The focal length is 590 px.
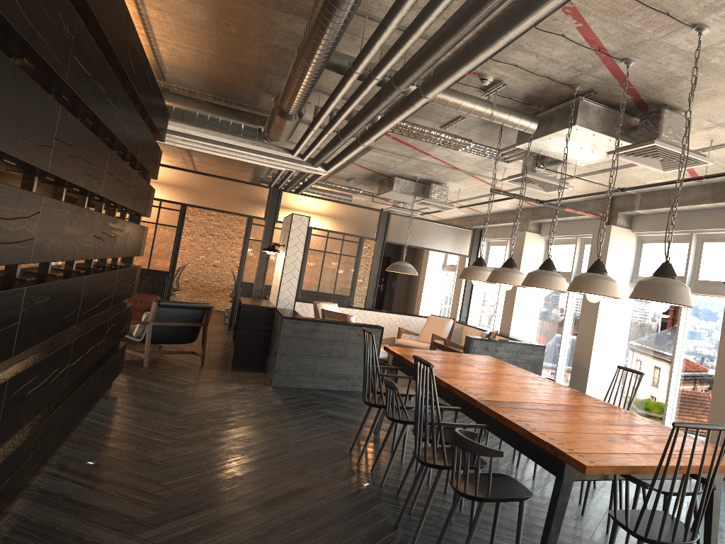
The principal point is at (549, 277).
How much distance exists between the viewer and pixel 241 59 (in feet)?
16.5

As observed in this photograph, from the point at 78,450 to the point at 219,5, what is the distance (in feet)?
10.3

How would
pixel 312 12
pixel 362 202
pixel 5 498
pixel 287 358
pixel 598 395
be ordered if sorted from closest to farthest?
1. pixel 5 498
2. pixel 312 12
3. pixel 287 358
4. pixel 598 395
5. pixel 362 202

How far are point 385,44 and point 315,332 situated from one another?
157 inches

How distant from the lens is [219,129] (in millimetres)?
6370

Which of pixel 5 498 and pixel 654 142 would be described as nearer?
pixel 5 498

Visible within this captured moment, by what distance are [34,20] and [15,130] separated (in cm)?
38

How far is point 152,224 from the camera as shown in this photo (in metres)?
10.6

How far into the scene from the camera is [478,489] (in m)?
3.02

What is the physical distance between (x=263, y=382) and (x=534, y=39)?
17.6ft

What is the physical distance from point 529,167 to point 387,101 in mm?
2345

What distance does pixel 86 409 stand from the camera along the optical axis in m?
4.31

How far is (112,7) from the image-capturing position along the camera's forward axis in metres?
3.01

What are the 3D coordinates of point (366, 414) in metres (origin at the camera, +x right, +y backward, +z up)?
(-1.51, -4.86, -1.13)

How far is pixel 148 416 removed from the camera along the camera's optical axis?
4.96m

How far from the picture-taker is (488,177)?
8.47 m

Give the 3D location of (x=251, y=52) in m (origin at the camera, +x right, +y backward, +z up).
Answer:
(-2.43, -4.81, 1.84)

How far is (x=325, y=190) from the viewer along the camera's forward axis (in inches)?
458

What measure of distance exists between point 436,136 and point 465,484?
3.71 metres

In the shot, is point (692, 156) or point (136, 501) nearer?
point (136, 501)

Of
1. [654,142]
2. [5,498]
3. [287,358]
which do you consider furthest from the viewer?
[287,358]

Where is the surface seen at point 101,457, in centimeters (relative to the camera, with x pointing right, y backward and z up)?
(-296, -389, -118)

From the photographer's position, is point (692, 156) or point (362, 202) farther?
point (362, 202)
